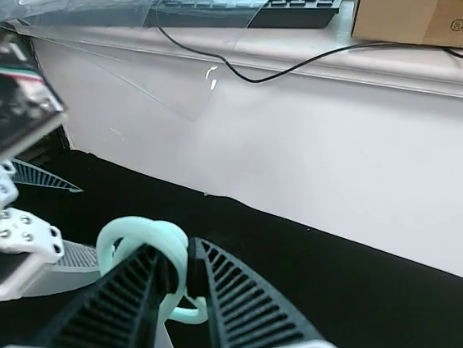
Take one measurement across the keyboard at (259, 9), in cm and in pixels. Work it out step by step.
Physical span ≈ 20.1 cm
Edges: (159, 9), (338, 9)
Apparent span = 338 − 159 = 179 px
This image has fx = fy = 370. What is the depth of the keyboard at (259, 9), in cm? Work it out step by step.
Distance = focal length × physical span / apparent span = 370 × 20.1 / 179 = 41.5 cm
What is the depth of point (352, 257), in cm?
50.6
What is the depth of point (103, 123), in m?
0.685
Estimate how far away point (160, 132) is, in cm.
60.9
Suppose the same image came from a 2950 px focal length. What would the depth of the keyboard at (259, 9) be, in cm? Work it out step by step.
Distance = focal length × physical span / apparent span = 2950 × 20.1 / 179 = 331.3 cm
